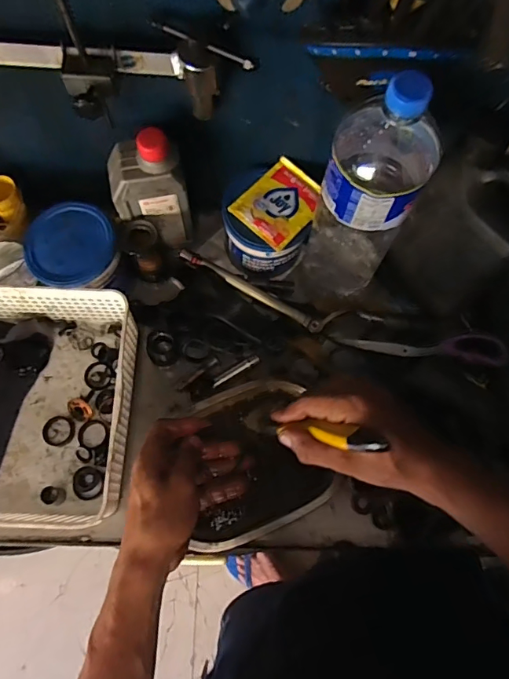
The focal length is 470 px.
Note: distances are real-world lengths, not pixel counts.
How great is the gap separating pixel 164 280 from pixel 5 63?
29.4cm

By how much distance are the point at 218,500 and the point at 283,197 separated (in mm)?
338

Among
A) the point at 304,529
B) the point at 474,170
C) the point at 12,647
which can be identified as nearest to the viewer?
the point at 474,170

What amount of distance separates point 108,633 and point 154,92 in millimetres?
481

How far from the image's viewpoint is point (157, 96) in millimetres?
473

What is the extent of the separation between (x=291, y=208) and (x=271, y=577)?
1.02 metres

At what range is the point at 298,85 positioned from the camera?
458 millimetres

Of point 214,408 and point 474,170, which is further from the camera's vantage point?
point 214,408

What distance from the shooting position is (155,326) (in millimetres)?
590

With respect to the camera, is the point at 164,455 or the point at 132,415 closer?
the point at 164,455

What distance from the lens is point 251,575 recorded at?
1243 mm

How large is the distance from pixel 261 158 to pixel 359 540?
447 millimetres

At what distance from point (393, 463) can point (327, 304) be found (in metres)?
0.26

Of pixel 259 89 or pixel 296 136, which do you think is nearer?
pixel 259 89

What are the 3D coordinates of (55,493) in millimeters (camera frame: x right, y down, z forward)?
(-215, 166, 511)

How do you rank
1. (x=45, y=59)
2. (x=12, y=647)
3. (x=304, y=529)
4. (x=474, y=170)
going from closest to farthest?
(x=45, y=59) < (x=474, y=170) < (x=304, y=529) < (x=12, y=647)

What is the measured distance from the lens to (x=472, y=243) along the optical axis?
1.589 ft

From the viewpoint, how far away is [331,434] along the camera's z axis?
0.40 meters

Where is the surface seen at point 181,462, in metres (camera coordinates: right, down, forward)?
(-0.066, 0.112, 0.431)

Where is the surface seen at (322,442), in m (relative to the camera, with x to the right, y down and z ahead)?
(0.058, 0.088, 0.407)

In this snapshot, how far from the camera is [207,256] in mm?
624

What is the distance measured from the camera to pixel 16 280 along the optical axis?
54.9 cm

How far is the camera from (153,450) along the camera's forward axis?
43.5cm
